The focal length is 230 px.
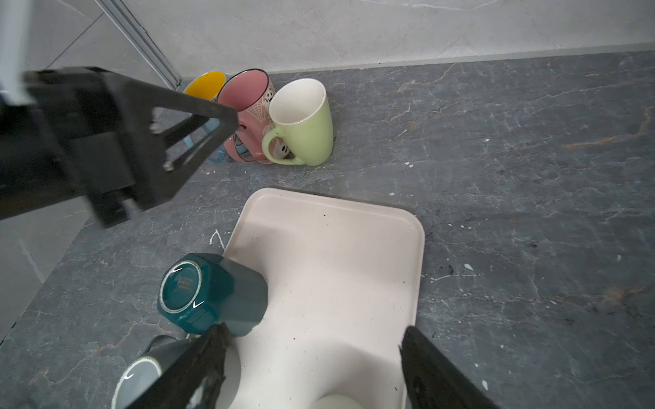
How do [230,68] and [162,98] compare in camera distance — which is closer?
[162,98]

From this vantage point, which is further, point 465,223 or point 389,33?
point 389,33

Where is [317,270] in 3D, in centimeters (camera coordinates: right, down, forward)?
(0.6, 8.3, 30.9)

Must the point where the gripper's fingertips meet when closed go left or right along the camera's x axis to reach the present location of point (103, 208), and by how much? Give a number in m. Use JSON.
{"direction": "left", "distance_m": 0.106}

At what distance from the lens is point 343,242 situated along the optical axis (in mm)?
316

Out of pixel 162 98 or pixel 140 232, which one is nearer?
pixel 162 98

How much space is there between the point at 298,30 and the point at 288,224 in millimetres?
389

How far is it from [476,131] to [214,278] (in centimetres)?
39.3

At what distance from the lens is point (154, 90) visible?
12.5cm

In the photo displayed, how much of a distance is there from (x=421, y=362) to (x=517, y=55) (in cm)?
50.2

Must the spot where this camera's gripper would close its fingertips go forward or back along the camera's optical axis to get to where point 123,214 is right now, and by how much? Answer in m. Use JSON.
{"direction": "forward", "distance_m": 0.031}

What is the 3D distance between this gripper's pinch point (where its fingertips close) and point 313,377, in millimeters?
209

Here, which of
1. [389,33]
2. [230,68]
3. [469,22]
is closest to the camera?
[469,22]

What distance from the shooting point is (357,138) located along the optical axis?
391 mm

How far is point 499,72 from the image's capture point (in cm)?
36.8

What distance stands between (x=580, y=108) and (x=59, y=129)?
0.520m

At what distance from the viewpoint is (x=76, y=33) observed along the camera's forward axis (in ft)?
1.668

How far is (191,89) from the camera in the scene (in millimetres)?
397

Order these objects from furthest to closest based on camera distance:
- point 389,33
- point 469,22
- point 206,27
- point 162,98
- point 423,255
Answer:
1. point 206,27
2. point 389,33
3. point 469,22
4. point 423,255
5. point 162,98

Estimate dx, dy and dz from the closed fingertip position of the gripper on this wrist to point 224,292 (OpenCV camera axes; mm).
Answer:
(-89, 35, 141)

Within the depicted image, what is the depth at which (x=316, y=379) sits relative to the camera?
25.6 centimetres

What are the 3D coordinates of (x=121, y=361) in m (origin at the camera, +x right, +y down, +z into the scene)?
(-0.277, 0.214, 0.333)

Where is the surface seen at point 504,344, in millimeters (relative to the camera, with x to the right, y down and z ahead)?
(190, 131, 228)

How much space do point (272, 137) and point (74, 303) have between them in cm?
45.4

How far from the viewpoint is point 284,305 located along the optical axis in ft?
0.989

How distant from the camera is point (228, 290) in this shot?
241 millimetres

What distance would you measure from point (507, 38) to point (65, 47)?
2.846 ft
